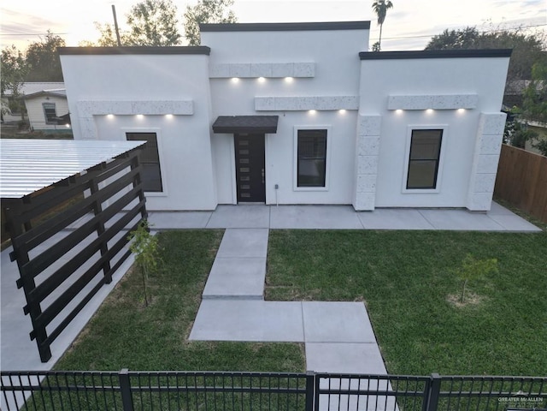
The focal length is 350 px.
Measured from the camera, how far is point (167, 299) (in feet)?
20.1

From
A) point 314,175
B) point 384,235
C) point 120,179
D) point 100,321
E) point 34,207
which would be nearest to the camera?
point 34,207

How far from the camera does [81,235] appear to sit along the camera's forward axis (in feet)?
18.6

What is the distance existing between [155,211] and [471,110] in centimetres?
951

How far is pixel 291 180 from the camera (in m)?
10.6

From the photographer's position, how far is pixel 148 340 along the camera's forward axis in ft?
16.6

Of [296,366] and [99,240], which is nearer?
[296,366]

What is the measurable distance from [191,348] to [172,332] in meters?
0.52

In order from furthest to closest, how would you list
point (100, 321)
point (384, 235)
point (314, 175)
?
point (314, 175), point (384, 235), point (100, 321)

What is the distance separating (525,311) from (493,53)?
6740 millimetres

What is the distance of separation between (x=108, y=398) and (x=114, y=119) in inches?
307

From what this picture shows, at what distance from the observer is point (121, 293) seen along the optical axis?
20.8ft

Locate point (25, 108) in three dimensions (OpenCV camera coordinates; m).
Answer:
(-21.95, -8.57, 30.55)

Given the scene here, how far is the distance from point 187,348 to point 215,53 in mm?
7811

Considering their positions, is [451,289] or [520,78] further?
[520,78]

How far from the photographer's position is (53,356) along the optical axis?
4.73 m

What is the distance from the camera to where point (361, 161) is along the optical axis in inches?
387

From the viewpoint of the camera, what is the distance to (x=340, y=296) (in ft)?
20.1

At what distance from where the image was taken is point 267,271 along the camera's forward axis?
276 inches

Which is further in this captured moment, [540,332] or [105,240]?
[105,240]

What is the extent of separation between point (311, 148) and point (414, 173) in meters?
5.60

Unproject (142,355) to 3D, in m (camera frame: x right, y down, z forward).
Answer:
(-1.80, 2.06, 4.75)

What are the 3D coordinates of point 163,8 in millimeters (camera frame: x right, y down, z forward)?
(-9038, -16141, 28438)
